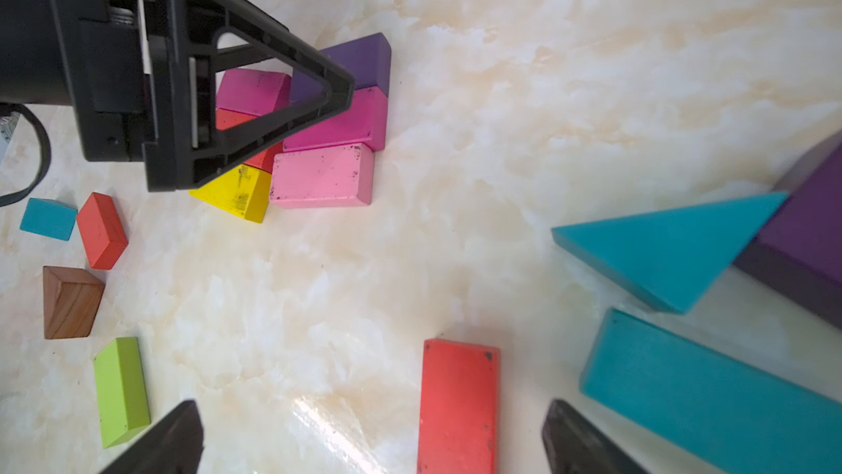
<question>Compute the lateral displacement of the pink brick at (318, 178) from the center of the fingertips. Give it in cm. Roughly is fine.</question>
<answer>3 centimetres left</answer>
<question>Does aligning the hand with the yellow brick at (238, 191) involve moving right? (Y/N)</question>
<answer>N</answer>
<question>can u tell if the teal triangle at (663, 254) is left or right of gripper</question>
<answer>right</answer>
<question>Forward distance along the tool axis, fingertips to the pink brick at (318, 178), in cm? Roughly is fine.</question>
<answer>12 centimetres</answer>
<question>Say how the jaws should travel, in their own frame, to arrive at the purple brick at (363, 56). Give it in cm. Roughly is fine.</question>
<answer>1 centimetre left, 8 centimetres up, 15 centimetres forward</answer>
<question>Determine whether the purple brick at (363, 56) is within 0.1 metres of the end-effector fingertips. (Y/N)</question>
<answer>N</answer>
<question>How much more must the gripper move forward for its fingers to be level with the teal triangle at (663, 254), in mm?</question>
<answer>28 millimetres</answer>
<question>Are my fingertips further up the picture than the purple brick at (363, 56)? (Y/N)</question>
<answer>N</answer>
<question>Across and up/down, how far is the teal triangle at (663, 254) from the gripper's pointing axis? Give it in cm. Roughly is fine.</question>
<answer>9 centimetres right, 3 centimetres up</answer>
